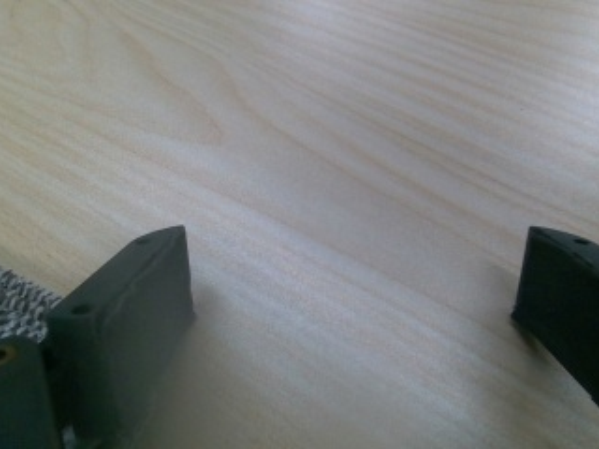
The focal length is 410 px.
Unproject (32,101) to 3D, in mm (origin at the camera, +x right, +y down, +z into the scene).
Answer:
(-90, -42, 141)

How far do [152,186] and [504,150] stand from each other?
107 mm

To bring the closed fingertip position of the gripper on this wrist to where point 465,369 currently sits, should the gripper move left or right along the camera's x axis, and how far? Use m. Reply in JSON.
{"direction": "right", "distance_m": 0.025}

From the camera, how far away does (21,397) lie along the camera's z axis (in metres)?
0.050

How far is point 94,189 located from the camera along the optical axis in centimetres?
12.3

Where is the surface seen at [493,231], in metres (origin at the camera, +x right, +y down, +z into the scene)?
(0.053, 0.002, 0.110)

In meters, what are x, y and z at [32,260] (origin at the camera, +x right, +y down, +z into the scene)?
(-0.072, 0.010, 0.112)

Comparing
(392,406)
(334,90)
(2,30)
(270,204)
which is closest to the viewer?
(392,406)

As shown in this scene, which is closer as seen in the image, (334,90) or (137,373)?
(137,373)

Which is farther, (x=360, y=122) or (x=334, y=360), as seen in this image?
(x=360, y=122)

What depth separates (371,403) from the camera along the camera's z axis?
0.091 metres

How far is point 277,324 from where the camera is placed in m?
0.101

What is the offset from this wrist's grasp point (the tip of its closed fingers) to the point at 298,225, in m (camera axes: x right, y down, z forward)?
(-0.014, -0.006, 0.002)

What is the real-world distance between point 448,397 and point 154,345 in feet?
0.211

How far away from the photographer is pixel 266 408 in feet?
0.301

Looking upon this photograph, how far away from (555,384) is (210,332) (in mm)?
82

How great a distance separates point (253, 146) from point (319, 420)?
80 mm

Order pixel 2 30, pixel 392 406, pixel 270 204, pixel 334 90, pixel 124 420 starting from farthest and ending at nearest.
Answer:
pixel 2 30, pixel 334 90, pixel 270 204, pixel 392 406, pixel 124 420

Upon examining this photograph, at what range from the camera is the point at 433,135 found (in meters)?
0.127

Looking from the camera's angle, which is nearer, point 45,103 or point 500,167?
point 500,167

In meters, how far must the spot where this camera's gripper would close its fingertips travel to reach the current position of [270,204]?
0.026

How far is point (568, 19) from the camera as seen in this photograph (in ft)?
0.493

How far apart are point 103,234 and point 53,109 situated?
0.182 feet

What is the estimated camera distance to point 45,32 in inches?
6.25

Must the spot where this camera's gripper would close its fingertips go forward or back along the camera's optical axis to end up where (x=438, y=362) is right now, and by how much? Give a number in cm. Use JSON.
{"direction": "back", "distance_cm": 1.8}

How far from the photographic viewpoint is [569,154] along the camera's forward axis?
121 mm
